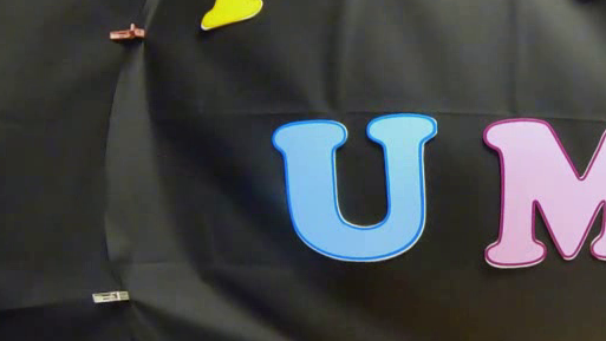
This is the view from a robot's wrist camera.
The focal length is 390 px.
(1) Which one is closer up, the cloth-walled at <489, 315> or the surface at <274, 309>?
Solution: the cloth-walled at <489, 315>
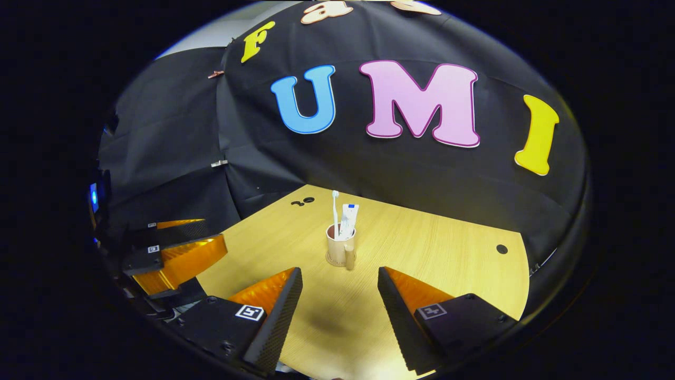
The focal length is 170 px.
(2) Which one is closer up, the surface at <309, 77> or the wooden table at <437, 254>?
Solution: the wooden table at <437, 254>
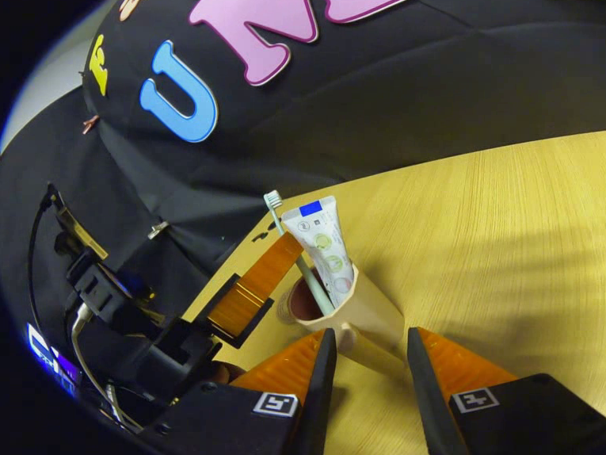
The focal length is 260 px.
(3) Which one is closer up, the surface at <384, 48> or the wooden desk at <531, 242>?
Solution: the wooden desk at <531, 242>
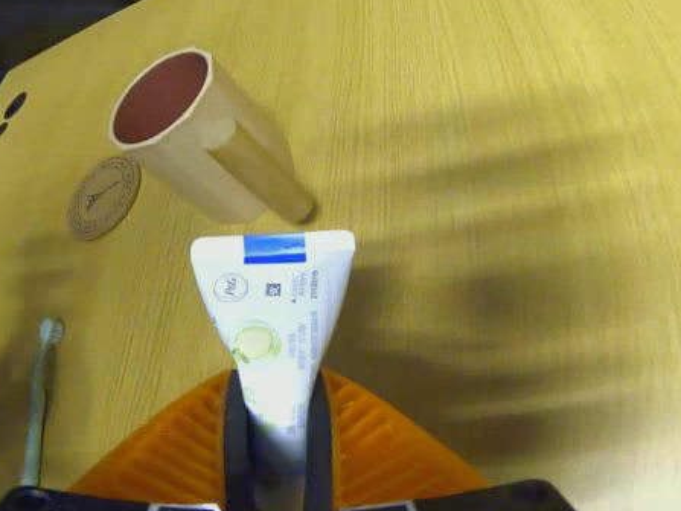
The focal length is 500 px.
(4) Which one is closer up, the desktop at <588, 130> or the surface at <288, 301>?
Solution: the surface at <288, 301>
